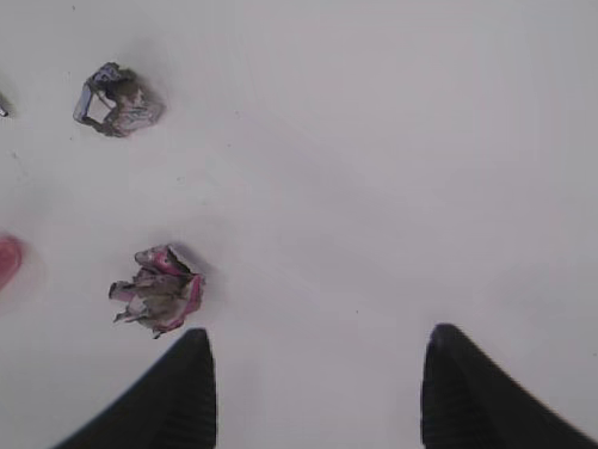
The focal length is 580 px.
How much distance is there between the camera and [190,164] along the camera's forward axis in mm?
295

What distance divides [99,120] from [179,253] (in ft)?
0.242

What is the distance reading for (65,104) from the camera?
294 mm

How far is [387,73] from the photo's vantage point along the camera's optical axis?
0.291 metres

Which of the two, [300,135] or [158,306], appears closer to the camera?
[158,306]

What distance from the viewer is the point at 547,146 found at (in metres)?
0.291

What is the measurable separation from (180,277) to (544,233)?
0.182 meters

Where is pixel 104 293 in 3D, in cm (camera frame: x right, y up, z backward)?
(-9.7, -3.4, -29.9)

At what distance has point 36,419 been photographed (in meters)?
0.303

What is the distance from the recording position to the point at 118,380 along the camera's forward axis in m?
0.302

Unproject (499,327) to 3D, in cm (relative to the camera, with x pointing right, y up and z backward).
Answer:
(10.2, -5.3, -29.7)

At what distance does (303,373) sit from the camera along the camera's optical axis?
0.300 m

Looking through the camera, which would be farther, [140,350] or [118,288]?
[140,350]

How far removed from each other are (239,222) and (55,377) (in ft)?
0.396

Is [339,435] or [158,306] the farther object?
[339,435]

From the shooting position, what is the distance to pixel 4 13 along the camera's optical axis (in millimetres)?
292

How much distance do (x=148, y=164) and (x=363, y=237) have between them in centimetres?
11.3

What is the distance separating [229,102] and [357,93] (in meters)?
0.064

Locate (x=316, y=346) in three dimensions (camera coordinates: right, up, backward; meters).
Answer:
(0.009, -0.062, -0.299)

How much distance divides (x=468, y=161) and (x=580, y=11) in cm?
9.2

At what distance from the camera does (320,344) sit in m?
0.299
